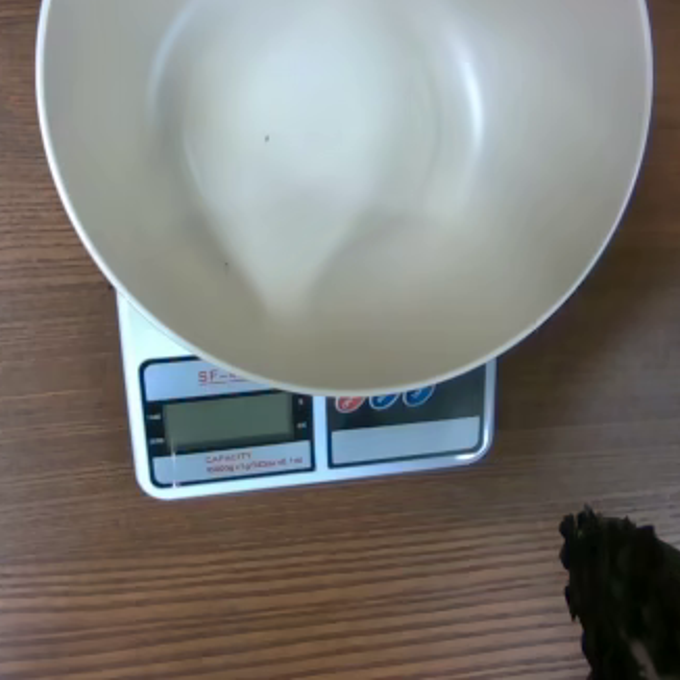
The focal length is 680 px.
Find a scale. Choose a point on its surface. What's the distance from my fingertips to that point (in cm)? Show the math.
Where the fingertips would meet: pixel (266, 545), depth ≈ 9.5 cm
Scale: pixel (230, 436), depth ≈ 27.4 cm
Forward = object depth − fingertip depth = 27.4 − 9.5 = 17.9 cm
Right of the fingertips ≈ -1.6 cm
Down from the fingertips ≈ 1.9 cm
Distance = √(forward² + right² + down²) = √(17.9² + (-1.6)² + 1.9²) = 18.1 cm
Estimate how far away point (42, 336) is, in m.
0.28
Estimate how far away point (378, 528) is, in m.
0.31
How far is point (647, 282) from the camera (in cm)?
30.9
